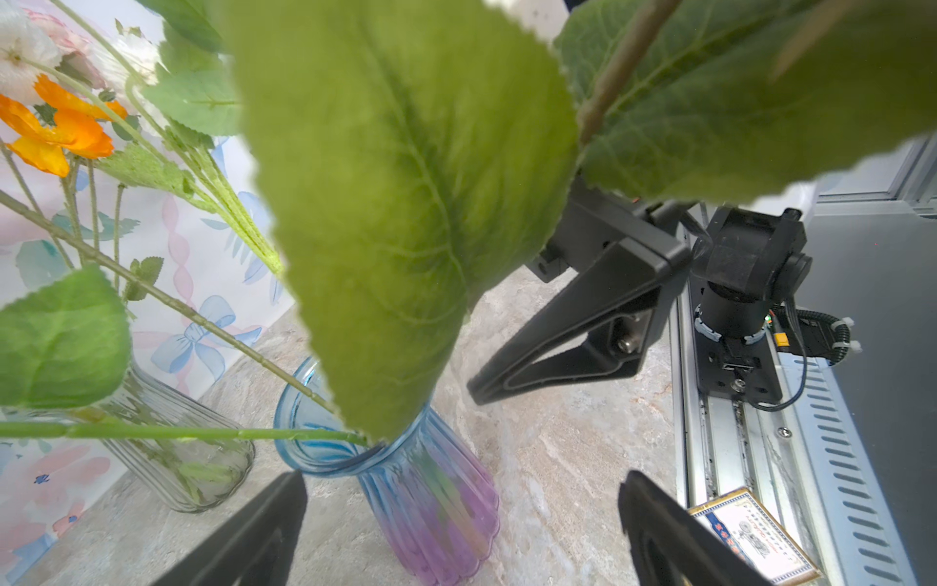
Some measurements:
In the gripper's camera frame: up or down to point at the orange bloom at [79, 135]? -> up
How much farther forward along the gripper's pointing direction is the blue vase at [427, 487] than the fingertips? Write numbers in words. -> eighty-three millimetres
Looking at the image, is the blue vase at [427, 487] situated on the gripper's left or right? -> left
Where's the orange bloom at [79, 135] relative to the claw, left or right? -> left
